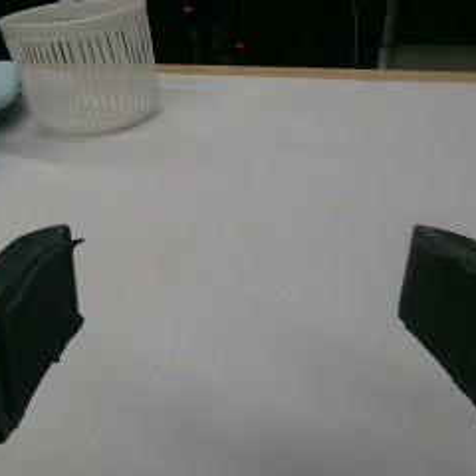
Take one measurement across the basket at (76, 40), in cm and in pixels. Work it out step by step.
True span ≈ 11.5 cm
Opposite edges: (21, 76), (154, 55)
Span in pixels = √((154 − 21)² + (76 − 55)²) = 135 px
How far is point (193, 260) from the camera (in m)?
0.226
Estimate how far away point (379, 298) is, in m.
0.191
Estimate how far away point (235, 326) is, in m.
0.188
